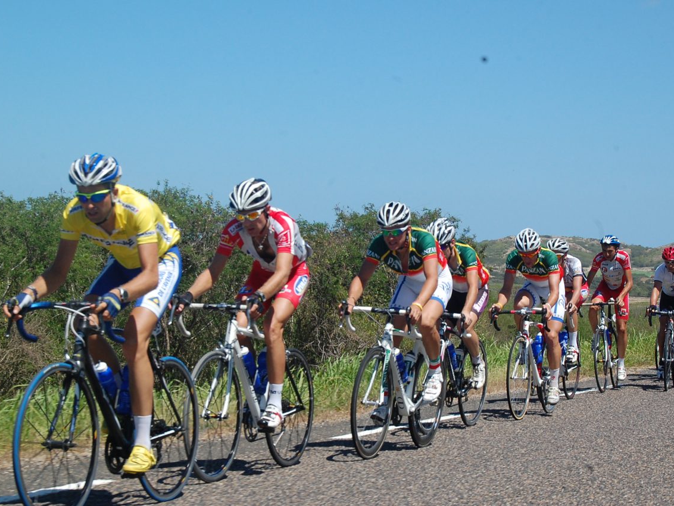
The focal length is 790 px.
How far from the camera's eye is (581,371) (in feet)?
47.7

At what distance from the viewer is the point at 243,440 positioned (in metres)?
7.59

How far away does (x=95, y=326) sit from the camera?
4.52m

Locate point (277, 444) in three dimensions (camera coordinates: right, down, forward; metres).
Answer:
(-0.48, 1.53, 6.28)

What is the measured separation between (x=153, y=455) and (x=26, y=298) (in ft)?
4.18

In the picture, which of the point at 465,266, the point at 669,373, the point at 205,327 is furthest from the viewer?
the point at 205,327

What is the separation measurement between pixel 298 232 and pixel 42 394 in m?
2.57

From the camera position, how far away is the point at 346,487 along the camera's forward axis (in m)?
5.53

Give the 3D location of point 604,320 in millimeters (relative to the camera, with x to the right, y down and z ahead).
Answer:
(4348, 1103, 12831)

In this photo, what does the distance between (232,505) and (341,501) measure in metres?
0.71

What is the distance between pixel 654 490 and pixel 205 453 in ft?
10.6

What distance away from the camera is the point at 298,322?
22.5m

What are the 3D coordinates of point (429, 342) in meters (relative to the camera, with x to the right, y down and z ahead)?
(0.87, 0.85, 7.43)

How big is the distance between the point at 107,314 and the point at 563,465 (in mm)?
3902

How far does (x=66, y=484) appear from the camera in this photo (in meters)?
4.62

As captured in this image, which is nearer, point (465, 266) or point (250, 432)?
point (250, 432)

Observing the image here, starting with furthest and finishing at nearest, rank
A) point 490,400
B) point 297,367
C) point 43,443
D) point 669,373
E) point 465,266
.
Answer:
point 669,373 > point 490,400 > point 465,266 > point 297,367 > point 43,443

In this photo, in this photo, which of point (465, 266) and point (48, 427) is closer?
point (48, 427)

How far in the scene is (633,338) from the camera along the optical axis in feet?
63.4

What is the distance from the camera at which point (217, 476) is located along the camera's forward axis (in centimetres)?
571

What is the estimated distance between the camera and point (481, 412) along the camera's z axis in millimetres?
9353

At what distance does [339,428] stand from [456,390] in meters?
1.33

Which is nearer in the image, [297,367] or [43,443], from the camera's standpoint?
[43,443]
